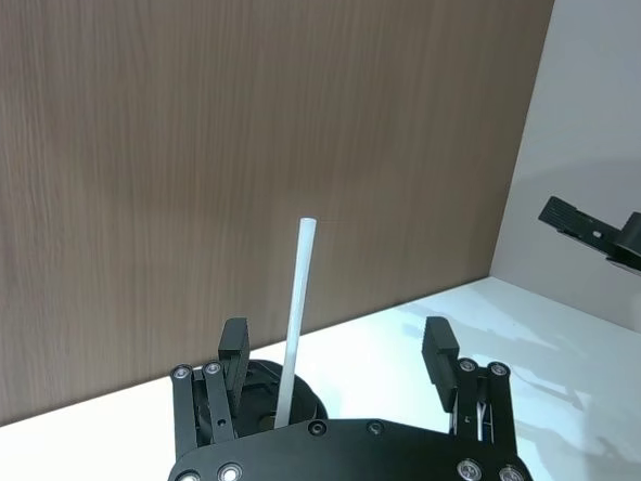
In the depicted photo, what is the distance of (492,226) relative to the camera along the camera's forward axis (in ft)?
2.587

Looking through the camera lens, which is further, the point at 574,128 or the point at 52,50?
the point at 574,128

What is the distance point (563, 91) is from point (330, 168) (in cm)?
46.8

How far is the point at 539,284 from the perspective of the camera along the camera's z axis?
0.779 meters

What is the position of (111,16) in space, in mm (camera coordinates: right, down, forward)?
(-152, -163, 308)

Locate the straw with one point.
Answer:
(297, 308)

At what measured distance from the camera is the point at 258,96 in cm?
40.6

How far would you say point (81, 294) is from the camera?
14.01 inches

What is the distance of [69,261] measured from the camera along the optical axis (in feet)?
1.124

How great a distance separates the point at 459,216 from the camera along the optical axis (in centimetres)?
70.1

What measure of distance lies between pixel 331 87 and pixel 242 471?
0.408 m

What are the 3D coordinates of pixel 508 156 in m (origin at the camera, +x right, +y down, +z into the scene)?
(0.327, -0.146, 0.740)

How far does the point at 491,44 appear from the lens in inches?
24.08

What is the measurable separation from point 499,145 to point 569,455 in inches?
19.03

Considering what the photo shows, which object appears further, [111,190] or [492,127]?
[492,127]

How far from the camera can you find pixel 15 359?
1.107 feet

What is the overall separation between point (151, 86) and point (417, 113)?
34.0 cm
